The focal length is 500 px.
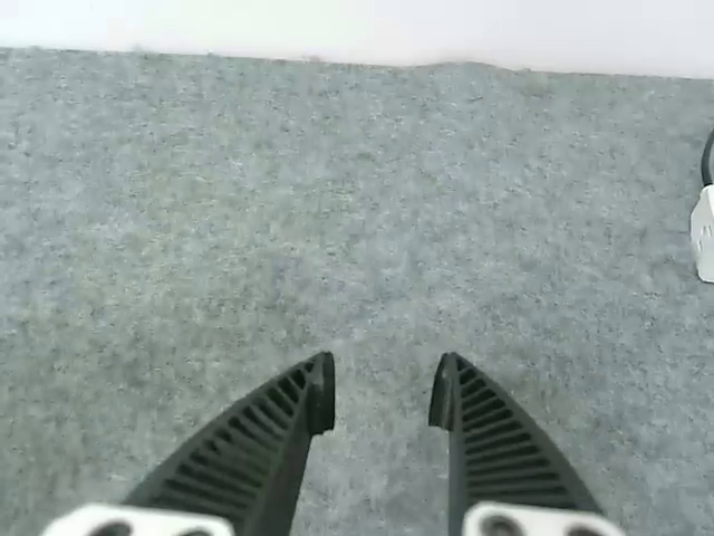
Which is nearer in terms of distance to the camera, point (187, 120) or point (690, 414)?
point (690, 414)

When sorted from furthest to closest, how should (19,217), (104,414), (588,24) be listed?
1. (588,24)
2. (19,217)
3. (104,414)

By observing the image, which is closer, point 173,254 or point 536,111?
point 173,254

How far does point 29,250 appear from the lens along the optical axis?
0.278 metres

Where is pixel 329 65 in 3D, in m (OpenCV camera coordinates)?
(-0.028, -0.154, 0.381)

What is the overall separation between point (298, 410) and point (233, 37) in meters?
0.344

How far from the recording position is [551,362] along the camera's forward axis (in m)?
0.256

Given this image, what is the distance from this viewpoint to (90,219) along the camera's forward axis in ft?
0.967

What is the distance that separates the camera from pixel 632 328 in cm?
27.0

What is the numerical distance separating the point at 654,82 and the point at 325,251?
11.62 inches

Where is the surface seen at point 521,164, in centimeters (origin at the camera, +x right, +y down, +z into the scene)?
(10.3, -6.9, 33.4)

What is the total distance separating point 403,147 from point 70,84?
240 mm

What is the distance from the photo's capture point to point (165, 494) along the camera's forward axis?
0.271 ft

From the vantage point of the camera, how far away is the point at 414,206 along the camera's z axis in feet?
1.023

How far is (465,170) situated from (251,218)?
0.463ft

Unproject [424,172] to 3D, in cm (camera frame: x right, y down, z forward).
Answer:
(3.8, -6.3, 32.8)

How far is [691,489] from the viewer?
0.743 feet

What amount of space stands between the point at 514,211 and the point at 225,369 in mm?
193

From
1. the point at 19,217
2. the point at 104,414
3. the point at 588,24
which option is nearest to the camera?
the point at 104,414

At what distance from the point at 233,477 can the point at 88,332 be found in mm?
202

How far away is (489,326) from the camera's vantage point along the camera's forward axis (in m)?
0.267

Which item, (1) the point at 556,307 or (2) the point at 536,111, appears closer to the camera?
(1) the point at 556,307

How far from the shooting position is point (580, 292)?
28.2 cm
